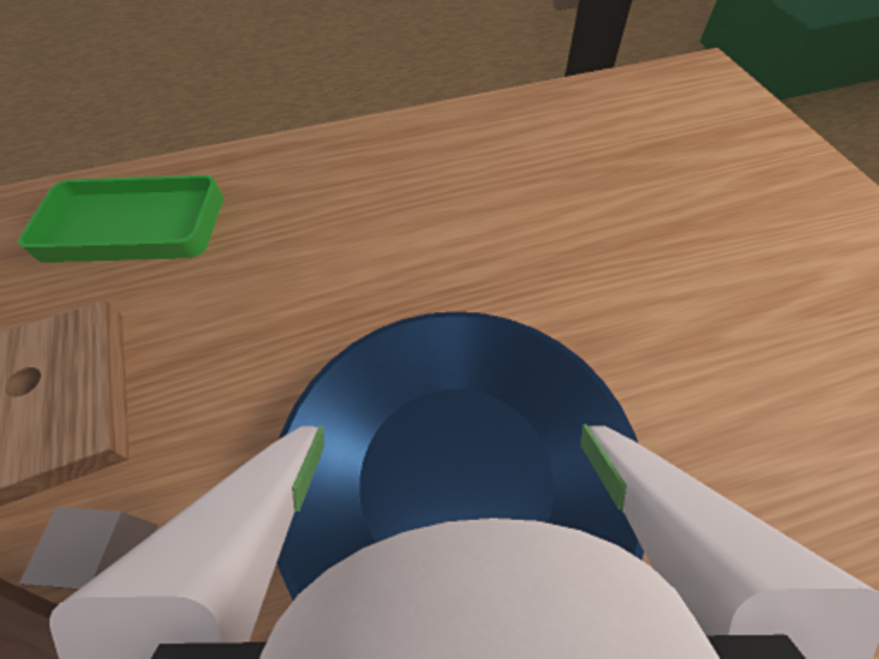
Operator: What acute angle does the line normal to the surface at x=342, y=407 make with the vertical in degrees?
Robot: roughly 33 deg
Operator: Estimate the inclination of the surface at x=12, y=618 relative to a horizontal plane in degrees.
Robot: roughly 0 deg
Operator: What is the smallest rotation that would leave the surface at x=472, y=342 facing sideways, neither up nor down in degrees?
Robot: roughly 57 deg
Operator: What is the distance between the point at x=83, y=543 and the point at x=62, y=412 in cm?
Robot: roughly 7.1 cm
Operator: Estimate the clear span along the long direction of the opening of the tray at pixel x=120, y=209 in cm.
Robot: roughly 10.1 cm
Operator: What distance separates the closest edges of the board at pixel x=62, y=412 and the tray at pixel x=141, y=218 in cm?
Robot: roughly 4.1 cm
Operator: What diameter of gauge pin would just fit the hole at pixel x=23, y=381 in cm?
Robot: roughly 1.6 cm
